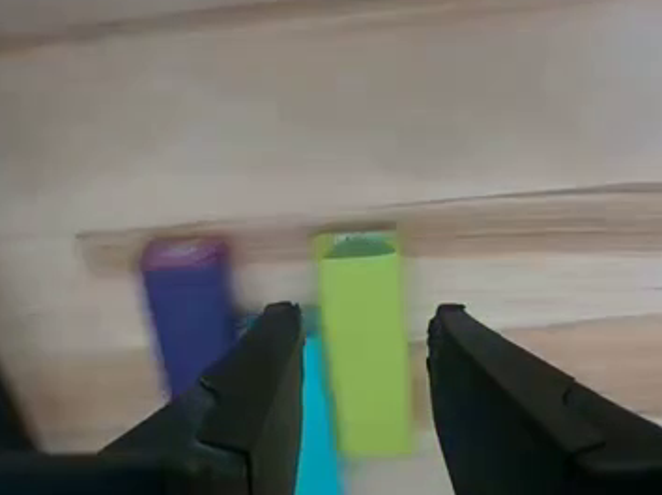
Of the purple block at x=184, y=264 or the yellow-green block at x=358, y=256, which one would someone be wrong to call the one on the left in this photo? The yellow-green block
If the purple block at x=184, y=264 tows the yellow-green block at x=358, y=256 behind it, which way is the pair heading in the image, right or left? Left
